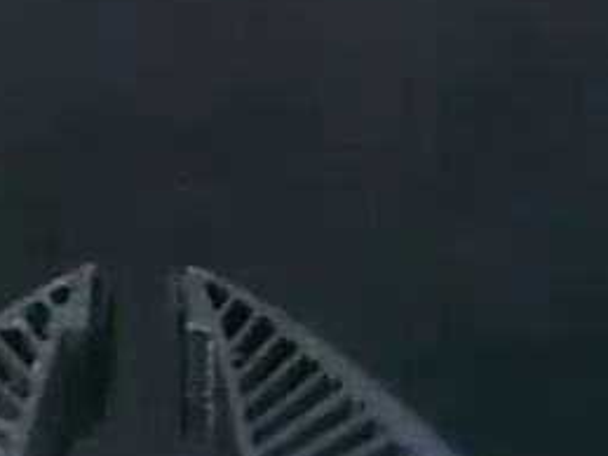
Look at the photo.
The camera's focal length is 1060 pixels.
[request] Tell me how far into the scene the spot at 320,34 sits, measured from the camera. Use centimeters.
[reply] roughly 27.4 centimeters
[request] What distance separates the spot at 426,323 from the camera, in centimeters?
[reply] roughly 23.2 centimeters
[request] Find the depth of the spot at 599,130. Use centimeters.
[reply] roughly 25.8 centimeters
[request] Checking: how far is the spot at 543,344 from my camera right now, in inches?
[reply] roughly 9.0 inches
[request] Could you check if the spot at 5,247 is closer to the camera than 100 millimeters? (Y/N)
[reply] N
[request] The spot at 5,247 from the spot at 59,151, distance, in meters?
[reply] roughly 0.029 meters
